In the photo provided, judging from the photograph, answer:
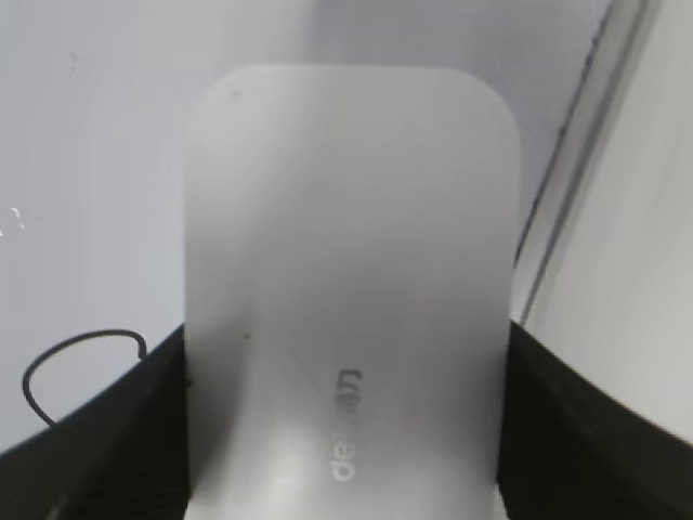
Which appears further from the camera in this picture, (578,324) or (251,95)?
(578,324)

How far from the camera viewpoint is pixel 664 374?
0.244m

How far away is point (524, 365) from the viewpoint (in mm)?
95

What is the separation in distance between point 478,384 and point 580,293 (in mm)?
156

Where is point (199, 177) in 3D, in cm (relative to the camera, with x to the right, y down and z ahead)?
(-2.7, -1.1, 9.5)

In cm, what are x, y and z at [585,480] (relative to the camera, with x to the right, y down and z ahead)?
(3.2, 3.2, 7.2)

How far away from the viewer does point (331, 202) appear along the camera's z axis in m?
0.095

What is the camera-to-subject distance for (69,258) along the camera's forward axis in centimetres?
22.5

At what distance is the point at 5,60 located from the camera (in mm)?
207

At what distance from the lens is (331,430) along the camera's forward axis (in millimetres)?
99

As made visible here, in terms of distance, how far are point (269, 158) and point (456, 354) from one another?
0.163 ft

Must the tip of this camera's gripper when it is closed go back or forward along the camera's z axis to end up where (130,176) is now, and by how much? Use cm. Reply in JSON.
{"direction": "forward", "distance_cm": 9.6}

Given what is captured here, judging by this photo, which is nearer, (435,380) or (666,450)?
(666,450)

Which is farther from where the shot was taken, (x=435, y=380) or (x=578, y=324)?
(x=578, y=324)

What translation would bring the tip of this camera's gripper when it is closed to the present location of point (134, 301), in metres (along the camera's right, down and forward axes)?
(-0.091, 0.001, 0.108)

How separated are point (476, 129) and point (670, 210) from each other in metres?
0.175

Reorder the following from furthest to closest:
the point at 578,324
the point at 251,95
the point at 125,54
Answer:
1. the point at 578,324
2. the point at 125,54
3. the point at 251,95

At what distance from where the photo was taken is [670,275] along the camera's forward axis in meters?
0.234

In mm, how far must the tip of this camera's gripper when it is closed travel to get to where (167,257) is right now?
129

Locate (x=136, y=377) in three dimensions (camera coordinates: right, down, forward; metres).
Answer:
(-0.036, 0.023, 0.090)

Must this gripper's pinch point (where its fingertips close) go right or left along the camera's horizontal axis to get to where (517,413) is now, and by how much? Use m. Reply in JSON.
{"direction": "right", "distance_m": 0.031}

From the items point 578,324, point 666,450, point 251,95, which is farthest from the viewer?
point 578,324

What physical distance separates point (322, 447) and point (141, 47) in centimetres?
17.2

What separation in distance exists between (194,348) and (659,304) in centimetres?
21.6

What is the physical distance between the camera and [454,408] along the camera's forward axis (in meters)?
0.100

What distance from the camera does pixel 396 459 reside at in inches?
3.95
